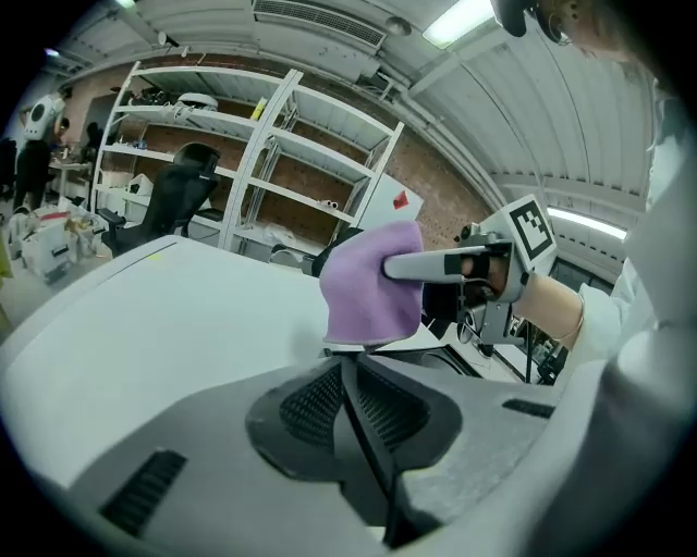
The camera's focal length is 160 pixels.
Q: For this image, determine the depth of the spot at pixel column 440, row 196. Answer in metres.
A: 2.17
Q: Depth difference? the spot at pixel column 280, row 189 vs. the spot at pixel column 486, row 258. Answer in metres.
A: 1.01
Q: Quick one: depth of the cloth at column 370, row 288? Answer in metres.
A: 0.17
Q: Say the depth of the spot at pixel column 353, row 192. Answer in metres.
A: 1.79
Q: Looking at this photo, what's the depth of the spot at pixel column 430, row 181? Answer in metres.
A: 2.05
